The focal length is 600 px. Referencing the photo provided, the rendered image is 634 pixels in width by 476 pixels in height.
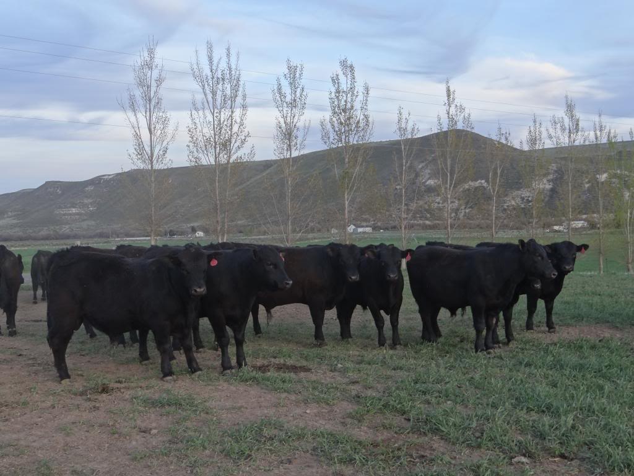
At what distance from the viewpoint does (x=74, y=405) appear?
7246mm

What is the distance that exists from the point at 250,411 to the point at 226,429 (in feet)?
2.22

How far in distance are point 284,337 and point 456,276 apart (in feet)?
12.4

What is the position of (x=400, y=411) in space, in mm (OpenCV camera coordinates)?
(939, 1944, 6672)

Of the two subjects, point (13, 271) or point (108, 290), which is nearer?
point (108, 290)

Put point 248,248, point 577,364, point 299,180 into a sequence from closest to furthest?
point 577,364, point 248,248, point 299,180

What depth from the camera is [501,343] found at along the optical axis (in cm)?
1088

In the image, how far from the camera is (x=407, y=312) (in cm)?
1526

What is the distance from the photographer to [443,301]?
10969mm

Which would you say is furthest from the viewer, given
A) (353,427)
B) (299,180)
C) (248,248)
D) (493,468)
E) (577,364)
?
(299,180)

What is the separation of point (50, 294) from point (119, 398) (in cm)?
225

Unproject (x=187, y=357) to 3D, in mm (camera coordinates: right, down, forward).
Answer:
(-1912, 1766, 8828)

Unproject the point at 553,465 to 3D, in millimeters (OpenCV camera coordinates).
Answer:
(2086, 2005, 5250)

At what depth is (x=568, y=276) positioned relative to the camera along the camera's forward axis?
996 inches

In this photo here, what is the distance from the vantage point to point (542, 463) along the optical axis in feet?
17.4

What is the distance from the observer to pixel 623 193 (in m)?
38.5

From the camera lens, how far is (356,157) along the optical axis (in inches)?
1094

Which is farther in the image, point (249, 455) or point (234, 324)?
point (234, 324)

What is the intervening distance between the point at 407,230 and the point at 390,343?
79.2 ft

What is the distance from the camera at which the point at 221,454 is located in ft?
18.4

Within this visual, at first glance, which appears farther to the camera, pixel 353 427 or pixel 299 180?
pixel 299 180

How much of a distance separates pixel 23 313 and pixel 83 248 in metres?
6.79

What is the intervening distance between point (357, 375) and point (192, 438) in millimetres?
3090
